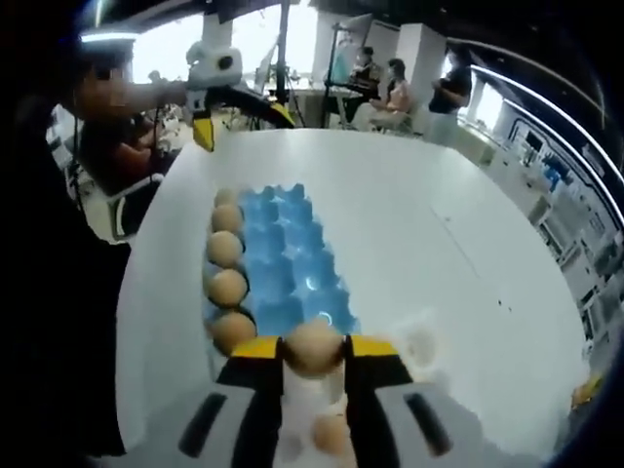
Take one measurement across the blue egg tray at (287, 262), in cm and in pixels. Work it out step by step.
Physical size ≈ 10.4 cm
Opposite edges: (238, 265), (334, 258)
Size in pixels = √((334 − 238)² + (265 − 258)²) = 96 px
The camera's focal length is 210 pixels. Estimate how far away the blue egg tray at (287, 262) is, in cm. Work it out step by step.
Distance = focal length × physical size ÷ size in pixels = 210 × 10.4 ÷ 96 = 22.8 cm
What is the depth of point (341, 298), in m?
0.200
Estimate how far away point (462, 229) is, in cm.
34.6
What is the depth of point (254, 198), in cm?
29.8
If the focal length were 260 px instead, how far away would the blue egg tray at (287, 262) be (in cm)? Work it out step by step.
Distance = focal length × physical size ÷ size in pixels = 260 × 10.4 ÷ 96 = 28.2 cm
